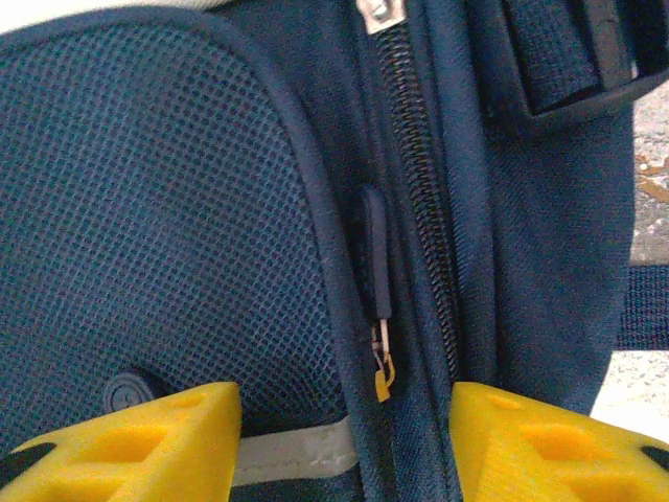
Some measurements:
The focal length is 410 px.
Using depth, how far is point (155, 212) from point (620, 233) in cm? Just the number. 12
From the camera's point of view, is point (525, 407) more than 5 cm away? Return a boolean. true
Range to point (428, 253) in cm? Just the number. 10
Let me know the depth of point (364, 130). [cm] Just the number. 10
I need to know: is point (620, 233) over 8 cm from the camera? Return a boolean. true
